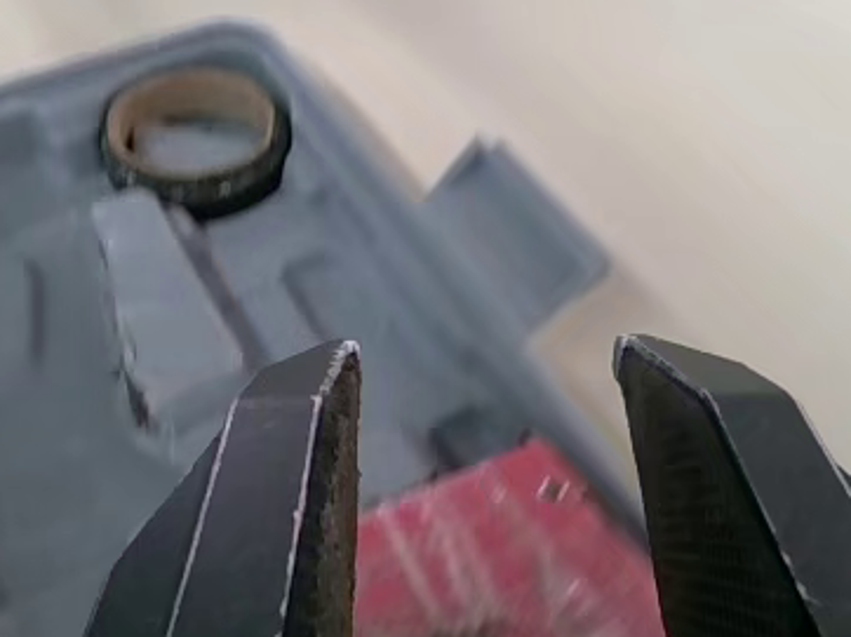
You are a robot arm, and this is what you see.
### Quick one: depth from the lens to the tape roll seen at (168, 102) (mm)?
Somewhere near 216 mm.

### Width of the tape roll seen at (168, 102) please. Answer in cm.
Roughly 4.0 cm.

